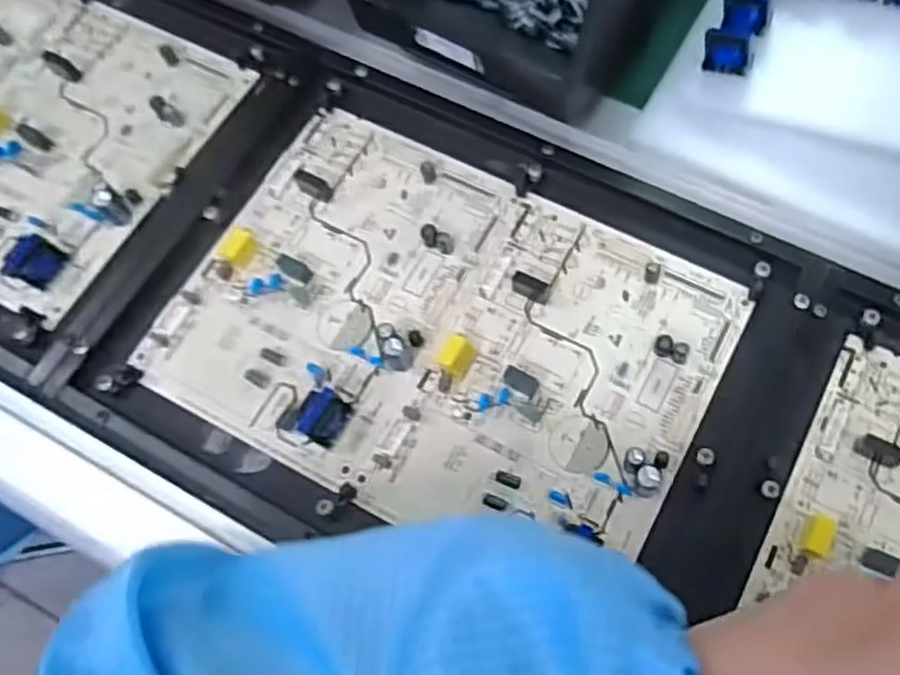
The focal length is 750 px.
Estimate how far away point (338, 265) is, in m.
0.411
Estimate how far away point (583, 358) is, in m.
0.382
